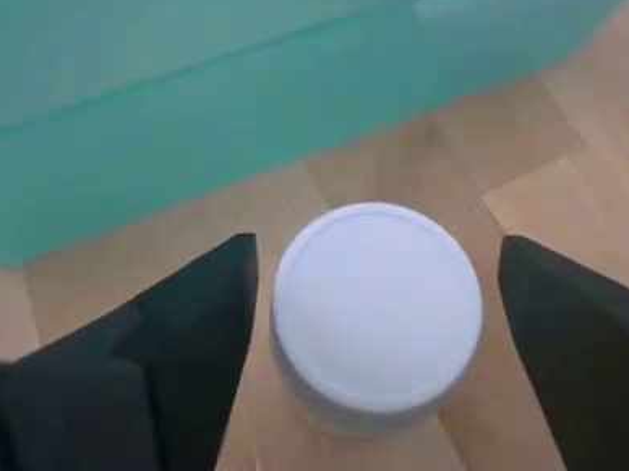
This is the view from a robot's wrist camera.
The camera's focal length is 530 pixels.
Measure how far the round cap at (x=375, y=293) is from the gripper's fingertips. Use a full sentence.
Measured at the fingertips, my distance to the round cap at (x=375, y=293) is 2.3 cm.

